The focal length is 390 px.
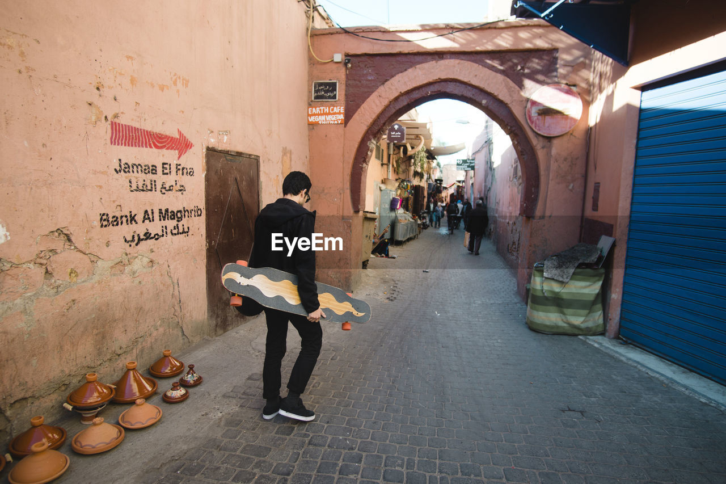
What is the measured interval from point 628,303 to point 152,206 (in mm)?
5648

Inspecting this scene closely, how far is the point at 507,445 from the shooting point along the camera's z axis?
9.44 ft

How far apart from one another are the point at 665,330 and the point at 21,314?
5985 millimetres

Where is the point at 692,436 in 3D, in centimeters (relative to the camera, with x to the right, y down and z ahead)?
(251, 147, 297)

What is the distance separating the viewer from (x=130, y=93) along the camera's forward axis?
11.3ft

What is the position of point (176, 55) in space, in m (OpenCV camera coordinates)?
(-1.91, -1.90, 4.00)

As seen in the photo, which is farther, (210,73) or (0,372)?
(210,73)

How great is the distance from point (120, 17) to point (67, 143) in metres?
1.26

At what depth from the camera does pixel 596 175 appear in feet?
19.3

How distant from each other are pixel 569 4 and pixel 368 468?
19.2ft

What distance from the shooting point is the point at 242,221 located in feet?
17.5

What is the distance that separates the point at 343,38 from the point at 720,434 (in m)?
7.45

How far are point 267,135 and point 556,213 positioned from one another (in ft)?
16.0

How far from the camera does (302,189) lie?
3.05m

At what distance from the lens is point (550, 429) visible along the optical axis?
10.1 feet

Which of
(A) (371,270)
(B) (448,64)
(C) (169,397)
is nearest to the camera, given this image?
(C) (169,397)

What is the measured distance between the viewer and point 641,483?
2484 millimetres

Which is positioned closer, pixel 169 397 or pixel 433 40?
pixel 169 397

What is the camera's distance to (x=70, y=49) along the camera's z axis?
9.52ft

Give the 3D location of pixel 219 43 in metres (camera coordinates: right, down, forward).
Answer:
(-1.72, -2.38, 4.68)

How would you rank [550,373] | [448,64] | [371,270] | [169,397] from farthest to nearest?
[371,270], [448,64], [550,373], [169,397]

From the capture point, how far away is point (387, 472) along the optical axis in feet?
8.41

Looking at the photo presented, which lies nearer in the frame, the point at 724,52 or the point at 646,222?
the point at 724,52
